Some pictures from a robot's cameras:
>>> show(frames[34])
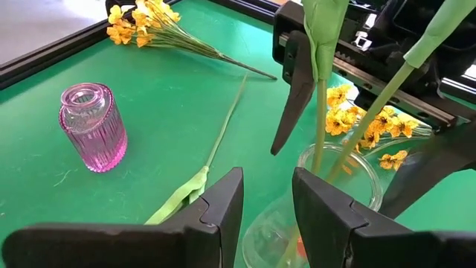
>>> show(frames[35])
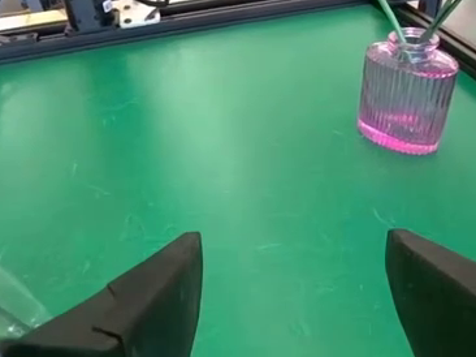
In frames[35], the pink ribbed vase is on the right.
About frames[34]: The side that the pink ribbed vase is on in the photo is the left.
